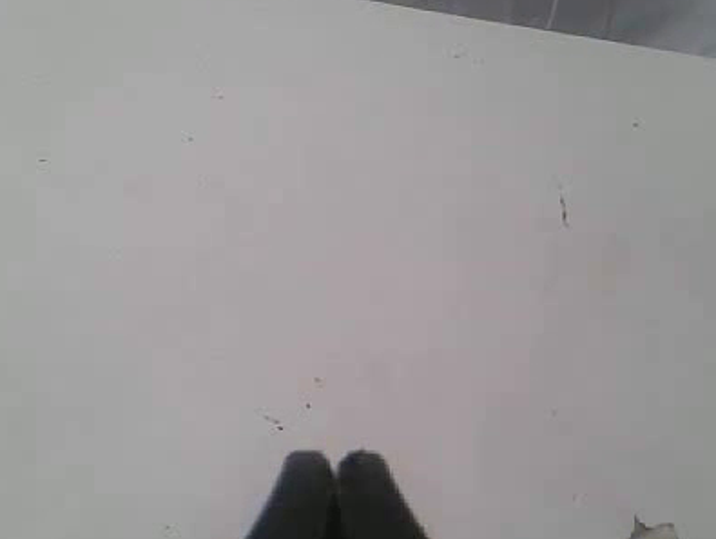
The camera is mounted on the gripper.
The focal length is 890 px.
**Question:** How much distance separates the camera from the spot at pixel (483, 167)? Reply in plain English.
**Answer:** The depth is 50.7 centimetres.

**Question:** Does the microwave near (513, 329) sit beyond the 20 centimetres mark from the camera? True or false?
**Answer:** I can't find the microwave in this picture.

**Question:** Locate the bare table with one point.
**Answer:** (109, 213)

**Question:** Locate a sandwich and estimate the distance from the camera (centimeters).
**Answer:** This photo doesn't show any sandwich.

